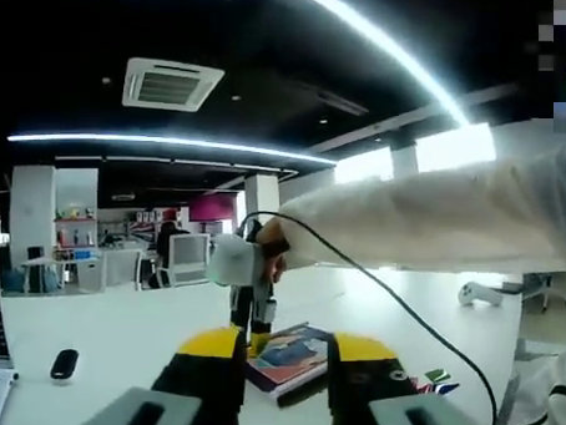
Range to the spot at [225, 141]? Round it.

Around 408 centimeters.

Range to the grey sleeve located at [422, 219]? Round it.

Around 23 centimeters.

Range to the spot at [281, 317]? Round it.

Around 65 centimeters.

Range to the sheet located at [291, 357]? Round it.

Around 38 centimeters.

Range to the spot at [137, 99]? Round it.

Around 230 centimeters.

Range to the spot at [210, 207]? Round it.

Around 342 centimeters.

